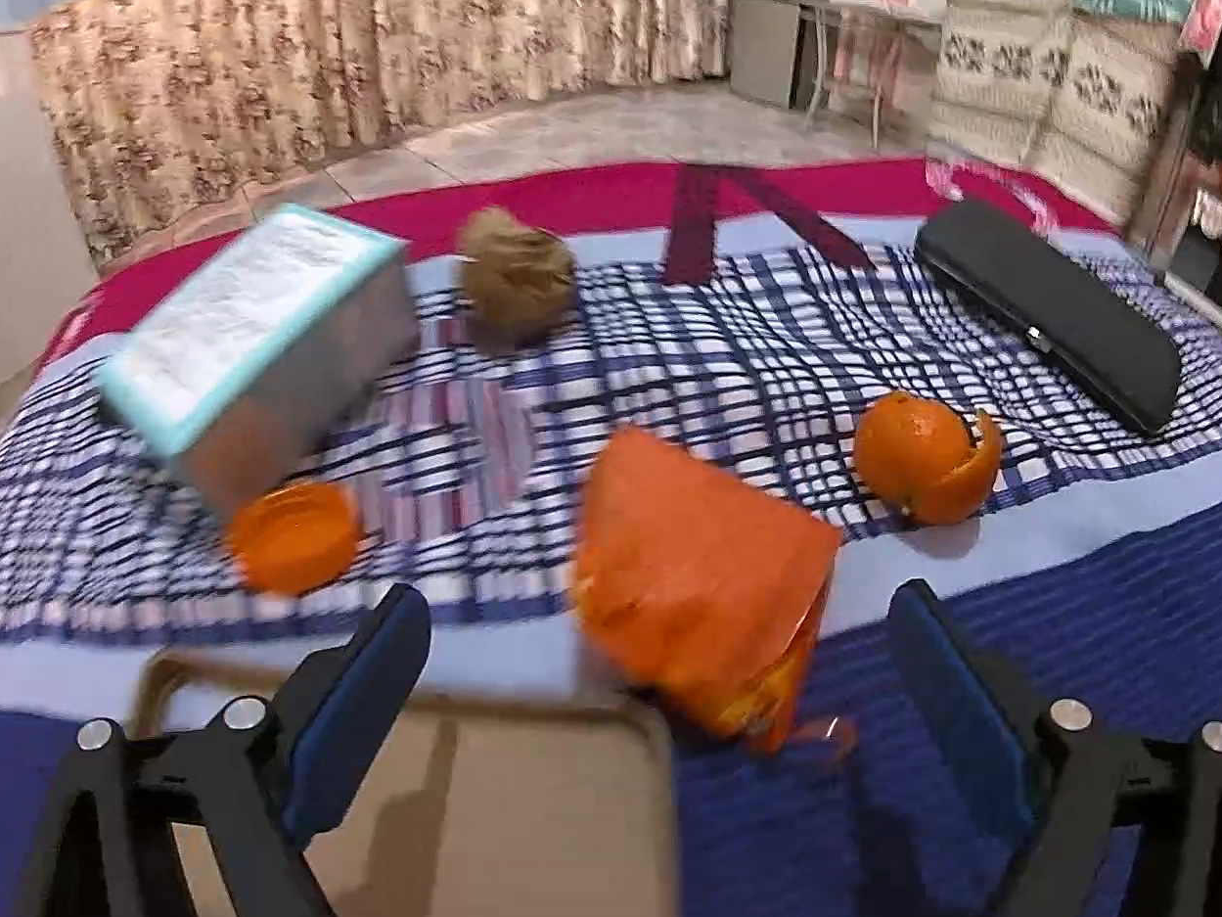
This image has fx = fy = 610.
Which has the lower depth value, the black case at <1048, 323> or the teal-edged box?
the teal-edged box

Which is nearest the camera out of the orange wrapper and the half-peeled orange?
the orange wrapper

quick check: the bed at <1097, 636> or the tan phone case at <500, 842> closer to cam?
the tan phone case

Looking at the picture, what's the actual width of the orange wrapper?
about 6.4 cm

